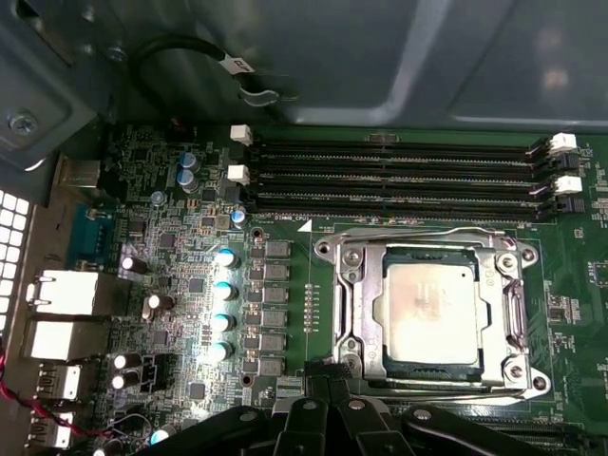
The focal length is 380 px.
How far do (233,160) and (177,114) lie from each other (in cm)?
4.0

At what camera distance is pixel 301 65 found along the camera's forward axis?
155 millimetres

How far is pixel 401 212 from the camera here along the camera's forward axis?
178mm

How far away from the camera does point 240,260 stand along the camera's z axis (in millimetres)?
176

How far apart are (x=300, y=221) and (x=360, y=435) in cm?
10.9

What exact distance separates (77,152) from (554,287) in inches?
8.82

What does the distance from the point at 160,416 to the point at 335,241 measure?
0.109m

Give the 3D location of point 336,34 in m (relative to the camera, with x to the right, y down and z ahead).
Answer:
(0.012, -0.073, 0.137)

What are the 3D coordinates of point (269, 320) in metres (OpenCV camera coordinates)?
(-0.015, 0.038, 0.164)

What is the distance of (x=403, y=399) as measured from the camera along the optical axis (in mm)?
156

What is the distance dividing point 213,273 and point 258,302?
0.026m

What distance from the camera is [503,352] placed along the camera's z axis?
15.8cm

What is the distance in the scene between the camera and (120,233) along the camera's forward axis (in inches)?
7.12

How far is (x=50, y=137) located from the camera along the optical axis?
0.133 metres

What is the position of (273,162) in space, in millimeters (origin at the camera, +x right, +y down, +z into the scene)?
(-15, -34, 183)

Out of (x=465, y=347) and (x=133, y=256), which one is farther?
(x=133, y=256)

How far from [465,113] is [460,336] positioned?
0.339ft

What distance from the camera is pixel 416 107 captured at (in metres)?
0.175

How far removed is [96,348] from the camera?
0.524 feet

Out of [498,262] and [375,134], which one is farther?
[375,134]
